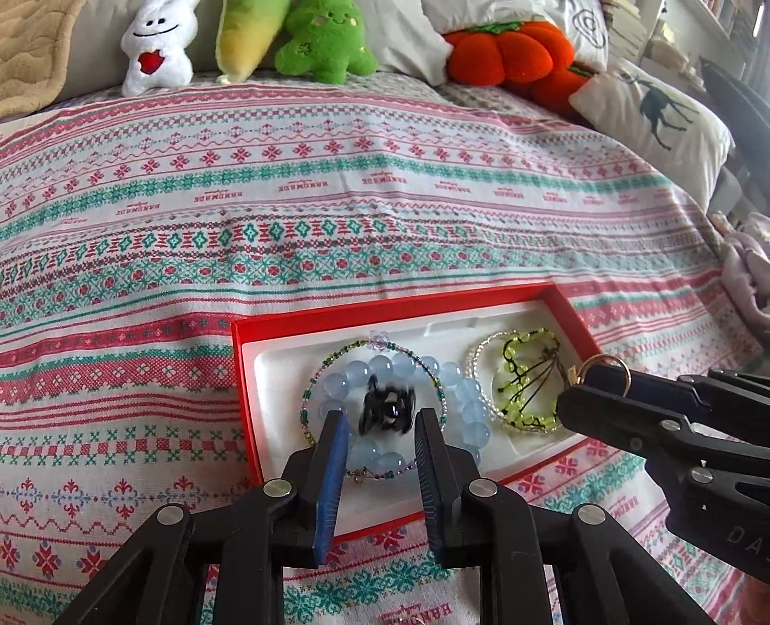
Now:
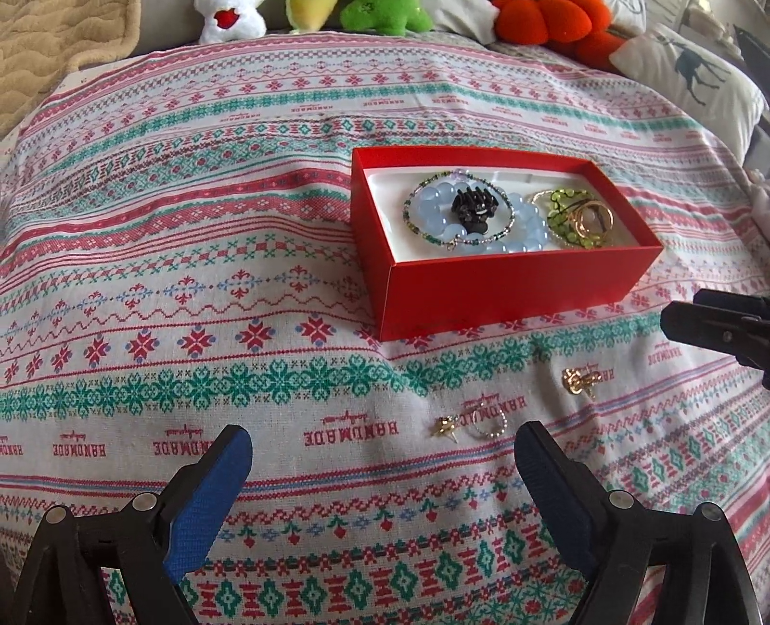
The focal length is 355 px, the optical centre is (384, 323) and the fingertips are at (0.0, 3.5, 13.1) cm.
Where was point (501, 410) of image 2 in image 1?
[422, 619]
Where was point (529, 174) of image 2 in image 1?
[473, 318]
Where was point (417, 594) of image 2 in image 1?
out of view
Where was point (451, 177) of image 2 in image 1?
[366, 347]
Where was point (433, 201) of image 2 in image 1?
[339, 396]
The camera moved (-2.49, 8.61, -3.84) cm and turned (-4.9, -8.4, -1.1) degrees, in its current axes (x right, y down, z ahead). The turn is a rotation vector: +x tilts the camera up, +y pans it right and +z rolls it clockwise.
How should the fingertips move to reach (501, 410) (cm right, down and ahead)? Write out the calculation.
Match in image 1: (422, 619)
Lens distortion: too large to triangulate
Depth ~ 16.9 cm
Right of the camera ~ 5.9 cm
Down from the camera ~ 4.4 cm
Offset = (right, down, depth) - fingertips = (5.9, 4.4, 16.9) - (0.0, 3.5, 13.1) = (5.9, 0.9, 3.8) cm
Between the fingers? no
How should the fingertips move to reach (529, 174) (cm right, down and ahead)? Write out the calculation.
Match in image 1: (473, 318)
Lens distortion: too large to triangulate
Depth ~ 21.6 cm
Right of the camera ~ 10.0 cm
Down from the camera ~ -10.3 cm
Offset = (right, down, depth) - fingertips = (10.0, -10.3, 21.6) - (0.0, 3.5, 13.1) = (10.0, -13.8, 8.5) cm
Between the fingers? no
